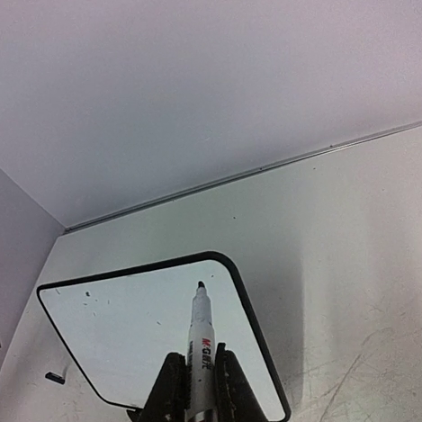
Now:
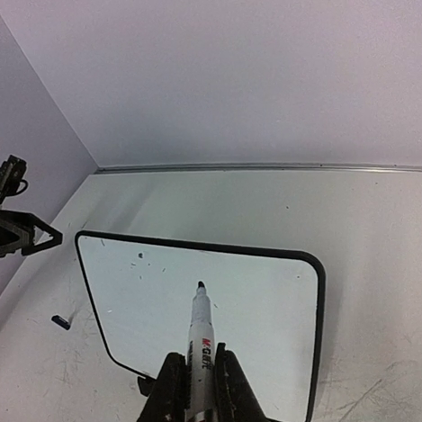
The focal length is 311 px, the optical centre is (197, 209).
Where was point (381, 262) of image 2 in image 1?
[333, 242]
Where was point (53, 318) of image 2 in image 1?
[47, 376]
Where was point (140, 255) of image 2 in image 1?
[87, 294]
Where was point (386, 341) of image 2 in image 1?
[355, 316]
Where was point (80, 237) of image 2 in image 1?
[40, 292]
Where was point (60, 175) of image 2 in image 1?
[31, 244]
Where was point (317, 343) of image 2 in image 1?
[257, 334]
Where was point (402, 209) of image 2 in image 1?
[344, 185]
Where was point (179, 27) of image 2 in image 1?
[93, 79]
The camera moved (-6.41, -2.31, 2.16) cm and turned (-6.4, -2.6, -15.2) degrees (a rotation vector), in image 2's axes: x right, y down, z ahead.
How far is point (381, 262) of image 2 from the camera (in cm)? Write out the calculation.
Match in image 1: (333, 242)
Lens distortion: too large to triangulate
Depth ~ 38.7 cm
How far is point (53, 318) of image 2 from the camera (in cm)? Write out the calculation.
Match in image 1: (47, 376)
Lens distortion: too large to triangulate
Depth ~ 49.4 cm
